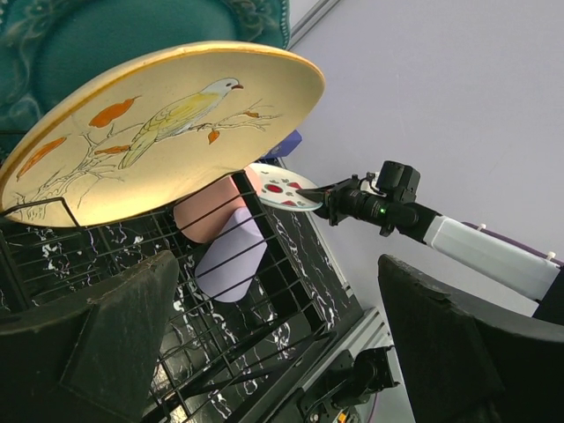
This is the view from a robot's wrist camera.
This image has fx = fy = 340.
**Question:** to avoid bumping into the cream-orange plate located at x=181, y=116, should the gripper go left or right?
**Answer:** right

**Question:** To get to the cream-orange plate located at x=181, y=116, must the teal scalloped plate located at x=57, y=43 move right or left in the picture?
**Answer:** right

**Question:** To get to the dish rack located at x=230, y=357, must the teal scalloped plate located at x=57, y=43 move right or left in the picture?
**Answer:** right

**Question:** which way must the pink cup located at x=196, y=206 travel sideways to end up centred in the photo?
**Answer:** right

**Question:** When the dish rack located at x=230, y=357 is the comparison point, does the cream-orange plate located at x=181, y=116 sit farther from the camera or closer to it?
**Answer:** closer

